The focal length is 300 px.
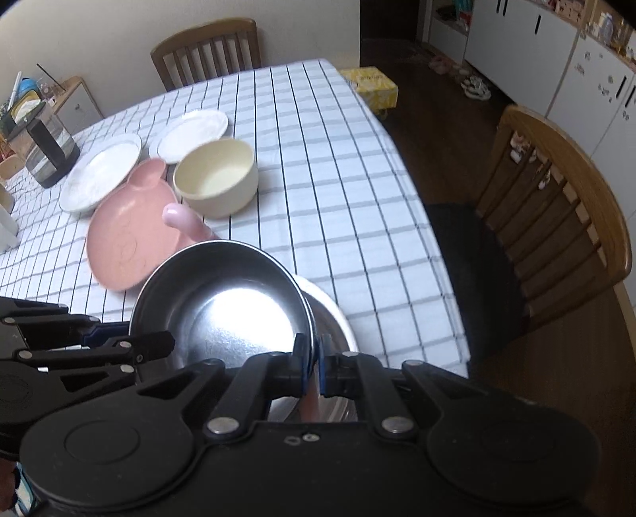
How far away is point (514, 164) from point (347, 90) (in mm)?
1484

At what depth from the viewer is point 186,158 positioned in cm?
36.4

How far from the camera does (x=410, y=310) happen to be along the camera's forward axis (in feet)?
1.002

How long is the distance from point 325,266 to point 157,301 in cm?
20.4

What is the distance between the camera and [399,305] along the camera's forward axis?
309mm

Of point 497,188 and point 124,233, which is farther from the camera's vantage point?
point 497,188

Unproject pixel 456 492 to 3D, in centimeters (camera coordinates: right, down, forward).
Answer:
(2.4, 3.7, 3.5)

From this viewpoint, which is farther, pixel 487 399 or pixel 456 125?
pixel 456 125

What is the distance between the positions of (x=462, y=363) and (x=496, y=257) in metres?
0.547

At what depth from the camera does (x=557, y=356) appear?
35.15 inches

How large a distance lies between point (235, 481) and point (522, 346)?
4.105 feet

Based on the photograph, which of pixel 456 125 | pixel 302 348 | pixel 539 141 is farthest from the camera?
pixel 456 125

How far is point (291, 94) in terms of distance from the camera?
0.515m

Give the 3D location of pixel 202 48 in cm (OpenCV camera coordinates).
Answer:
(-47.7, -96.5, 94.9)

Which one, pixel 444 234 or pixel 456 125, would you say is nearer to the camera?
pixel 444 234

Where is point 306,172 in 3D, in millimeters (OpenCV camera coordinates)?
(-9, -141, 408)

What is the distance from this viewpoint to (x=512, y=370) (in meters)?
0.891

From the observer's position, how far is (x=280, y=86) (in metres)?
0.536

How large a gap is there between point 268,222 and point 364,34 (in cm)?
298.7

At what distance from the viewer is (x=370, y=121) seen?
1.505ft

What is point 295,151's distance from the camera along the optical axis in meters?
0.431

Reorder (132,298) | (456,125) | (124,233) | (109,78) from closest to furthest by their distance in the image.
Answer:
(132,298) → (124,233) → (109,78) → (456,125)

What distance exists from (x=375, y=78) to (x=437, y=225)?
871mm
